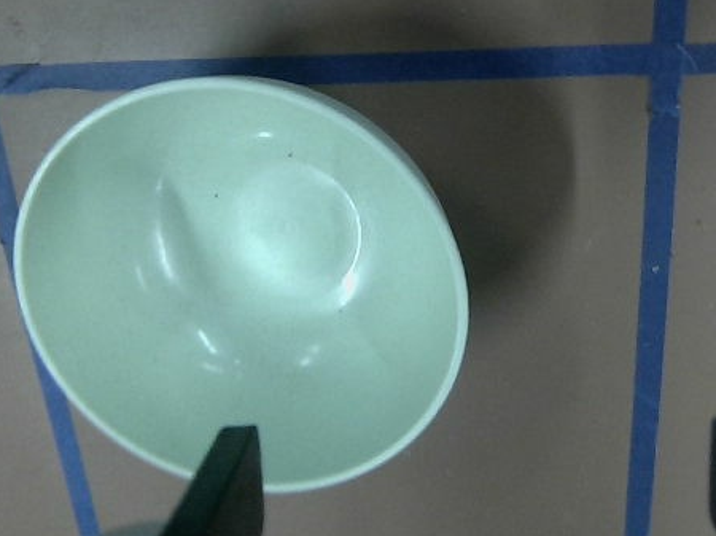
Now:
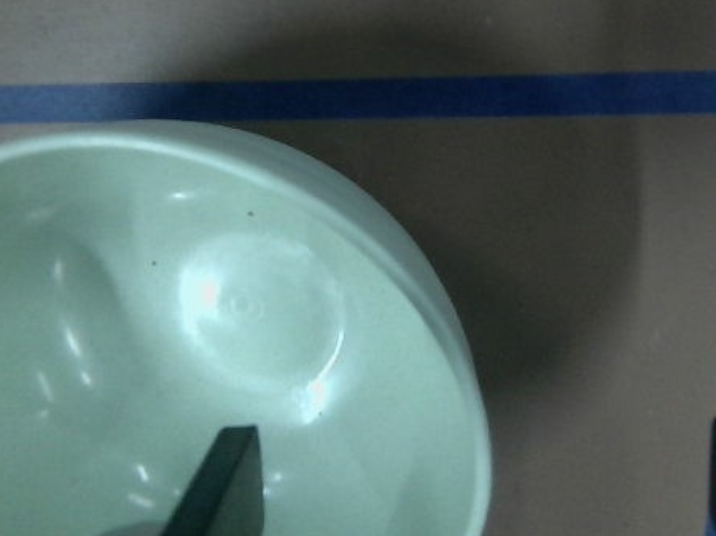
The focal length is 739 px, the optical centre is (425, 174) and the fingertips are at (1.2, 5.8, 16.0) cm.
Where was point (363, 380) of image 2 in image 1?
[375, 279]
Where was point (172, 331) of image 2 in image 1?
[228, 248]
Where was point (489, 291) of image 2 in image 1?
[466, 212]
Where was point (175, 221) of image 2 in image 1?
[233, 162]
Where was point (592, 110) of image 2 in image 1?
[538, 74]
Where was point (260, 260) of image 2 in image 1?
[295, 190]
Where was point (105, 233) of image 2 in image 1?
[182, 172]
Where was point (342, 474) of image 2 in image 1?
[359, 352]
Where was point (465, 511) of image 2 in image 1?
[446, 361]
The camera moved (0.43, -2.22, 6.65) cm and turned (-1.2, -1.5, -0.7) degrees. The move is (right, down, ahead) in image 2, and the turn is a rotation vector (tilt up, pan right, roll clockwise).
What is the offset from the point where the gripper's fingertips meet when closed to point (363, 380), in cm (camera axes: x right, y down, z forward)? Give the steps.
In image 1: (375, 279)
Lens distortion: small
With the camera's turn undone = (375, 279) rotated by (1.2, 1.5, 0.7) degrees = (393, 263)
Shift in y = 263 - 380 = -117 px
Pixels from centre = 263 - 174 = 89 px
Depth = (focal length * move down - pixels from centre * move ahead) / shift = (739 * (-2.22) - 89 * 6.65) / (-117) = (-1640.58 - 591.85) / (-117) = -2232.43 / (-117) = 19.1 cm
Right of the camera = (x - centre x) * depth / focal length = (363 - 425) * 19.1 / 739 = -1.6 cm
Down from the camera = (y - centre y) * depth / focal length = (380 - 174) * 19.1 / 739 = 5.3 cm
Offset = (right, down, depth) - fingertips = (-1.6, 5.3, 19.1) - (1.2, 5.8, 16.0) = (-2.8, -0.5, 3.1) cm
If I closed now, would that point be between the fingertips? no
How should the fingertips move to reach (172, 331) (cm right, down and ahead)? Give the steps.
In image 1: (228, 248)
Lens distortion: small
With the camera's turn undone = (228, 248) rotated by (1.2, 1.5, 0.7) degrees = (248, 230)
Shift in y = 230 - 331 = -101 px
Pixels from centre = 230 - 174 = 56 px
Depth = (focal length * move down - pixels from centre * move ahead) / shift = (739 * (-2.22) - 56 * 6.65) / (-101) = (-1640.58 - 372.4) / (-101) = -2012.98 / (-101) = 19.9 cm
Right of the camera = (x - centre x) * depth / focal length = (172 - 425) * 19.9 / 739 = -6.8 cm
Down from the camera = (y - centre y) * depth / focal length = (331 - 174) * 19.9 / 739 = 4.2 cm
Offset = (right, down, depth) - fingertips = (-6.8, 4.2, 19.9) - (1.2, 5.8, 16.0) = (-8.0, -1.6, 3.9) cm
If I closed now, would that point be between the fingertips? no
